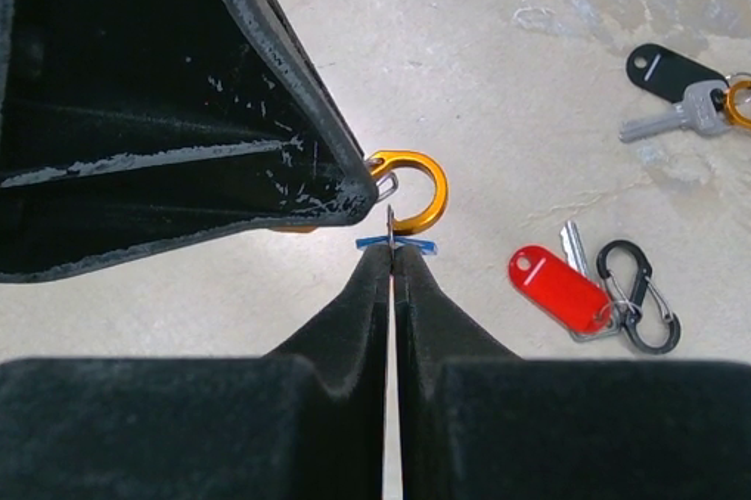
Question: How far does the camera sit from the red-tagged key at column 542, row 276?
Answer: 257 millimeters

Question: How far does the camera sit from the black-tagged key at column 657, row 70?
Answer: 271 millimeters

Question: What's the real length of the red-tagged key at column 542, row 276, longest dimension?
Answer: 49 millimeters

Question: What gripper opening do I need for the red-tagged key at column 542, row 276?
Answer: 22 millimeters

